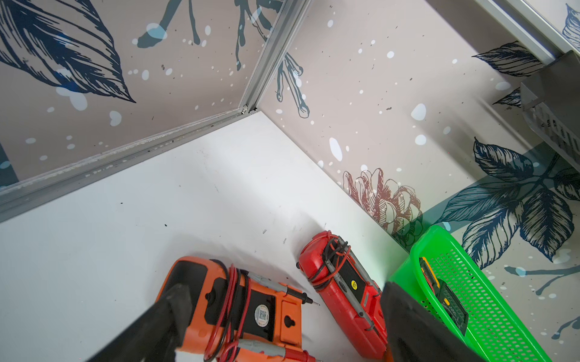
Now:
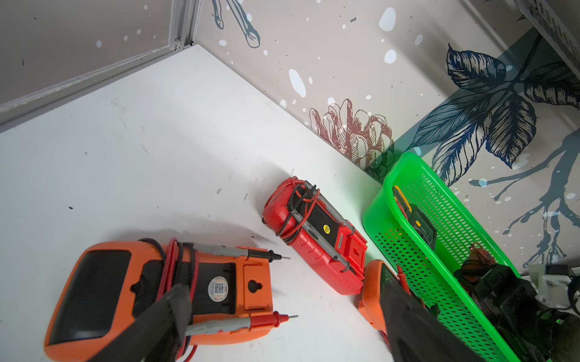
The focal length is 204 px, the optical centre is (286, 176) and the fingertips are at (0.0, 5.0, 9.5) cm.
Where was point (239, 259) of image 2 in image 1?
[279, 294]
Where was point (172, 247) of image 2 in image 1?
[234, 271]
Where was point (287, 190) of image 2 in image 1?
[322, 241]
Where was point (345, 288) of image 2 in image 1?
[367, 350]
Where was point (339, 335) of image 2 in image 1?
out of view
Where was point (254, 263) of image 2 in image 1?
[290, 301]
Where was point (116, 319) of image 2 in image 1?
[194, 318]
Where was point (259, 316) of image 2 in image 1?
[292, 349]
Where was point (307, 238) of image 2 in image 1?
[336, 289]
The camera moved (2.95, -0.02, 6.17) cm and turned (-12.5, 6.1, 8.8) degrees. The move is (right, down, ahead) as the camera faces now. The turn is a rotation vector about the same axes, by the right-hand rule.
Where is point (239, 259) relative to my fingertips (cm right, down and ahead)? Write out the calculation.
In image 1: (279, 294)
Lens distortion: small
Corrected for the turn = (279, 294) rotated by (12.5, -6.1, -8.8) degrees = (272, 242)
Parallax in x = 272 - 239 = 33 px
Pixels from centre = 272 - 286 = -14 px
Depth = (focal length * move right - pixels from centre * move ahead) / parallax = (204 * 2.95 - (-14) * 6.17) / 33 = (601.8 - (-86.38)) / 33 = 688.18 / 33 = 20.9 cm
Right of the camera: about -4.8 cm
Down from the camera: about 7.9 cm
Offset = (right, down, depth) - fingertips = (-4.8, 7.9, 20.9) - (0.0, 5.0, 9.5) = (-4.8, 2.9, 11.4) cm
Between the fingers? no
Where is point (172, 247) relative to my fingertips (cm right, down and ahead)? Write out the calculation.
In image 1: (234, 271)
Lens distortion: small
Corrected for the turn = (234, 271) rotated by (12.5, -6.1, -8.8) degrees = (226, 231)
Parallax in x = 226 - 172 = 54 px
Pixels from centre = 226 - 286 = -60 px
Depth = (focal length * move right - pixels from centre * move ahead) / parallax = (204 * 2.95 - (-60) * 6.17) / 54 = (601.8 - (-370.2)) / 54 = 972 / 54 = 18.0 cm
Right of the camera: about -10.0 cm
Down from the camera: about 5.9 cm
Offset = (right, down, depth) - fingertips = (-10.0, 5.9, 18.0) - (0.0, 5.0, 9.5) = (-10.0, 0.9, 8.5) cm
Between the fingers? no
